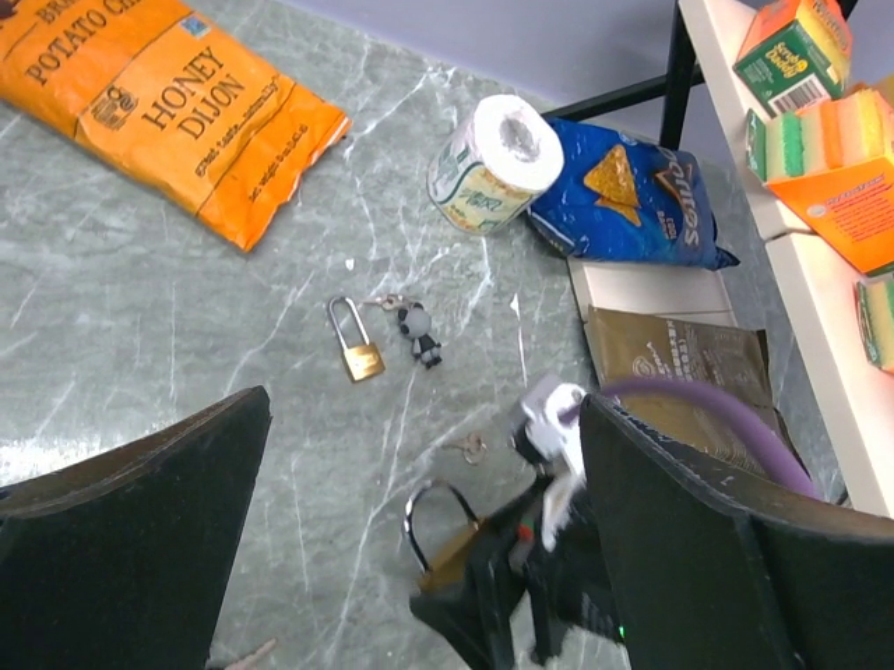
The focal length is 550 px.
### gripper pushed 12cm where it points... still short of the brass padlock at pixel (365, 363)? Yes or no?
Yes

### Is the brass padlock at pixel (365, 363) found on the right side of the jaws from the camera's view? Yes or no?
No

